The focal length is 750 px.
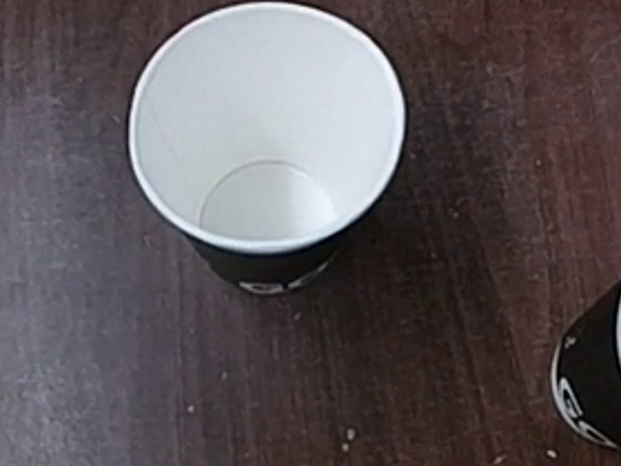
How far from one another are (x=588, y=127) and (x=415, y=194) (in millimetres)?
101

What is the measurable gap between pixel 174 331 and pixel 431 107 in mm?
163

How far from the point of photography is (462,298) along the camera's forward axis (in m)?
0.333

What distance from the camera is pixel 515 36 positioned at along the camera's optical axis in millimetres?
381

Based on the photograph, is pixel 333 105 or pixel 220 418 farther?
pixel 220 418

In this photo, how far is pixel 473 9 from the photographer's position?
0.385 metres

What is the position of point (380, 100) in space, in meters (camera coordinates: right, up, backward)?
(0.023, 0.044, -0.250)

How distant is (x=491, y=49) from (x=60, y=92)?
219 millimetres

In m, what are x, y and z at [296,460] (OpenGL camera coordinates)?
(-0.007, -0.095, -0.308)

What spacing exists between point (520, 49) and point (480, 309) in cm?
14.3

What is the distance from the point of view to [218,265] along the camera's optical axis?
0.280 m

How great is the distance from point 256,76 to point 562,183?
0.164m

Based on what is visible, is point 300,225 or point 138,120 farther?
point 300,225

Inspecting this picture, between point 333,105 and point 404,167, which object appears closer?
point 333,105

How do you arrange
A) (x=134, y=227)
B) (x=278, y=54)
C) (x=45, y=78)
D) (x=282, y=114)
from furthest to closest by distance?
1. (x=45, y=78)
2. (x=134, y=227)
3. (x=282, y=114)
4. (x=278, y=54)

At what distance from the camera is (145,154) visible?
23.8 centimetres

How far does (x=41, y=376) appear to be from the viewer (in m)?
0.315

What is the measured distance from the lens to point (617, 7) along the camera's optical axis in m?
0.392

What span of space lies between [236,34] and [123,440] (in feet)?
0.568

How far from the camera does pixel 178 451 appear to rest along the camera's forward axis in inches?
12.08

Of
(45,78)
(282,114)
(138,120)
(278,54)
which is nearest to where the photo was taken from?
(138,120)

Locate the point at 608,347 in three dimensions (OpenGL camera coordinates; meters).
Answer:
(0.103, -0.038, -0.245)

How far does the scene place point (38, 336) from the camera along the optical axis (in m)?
0.320
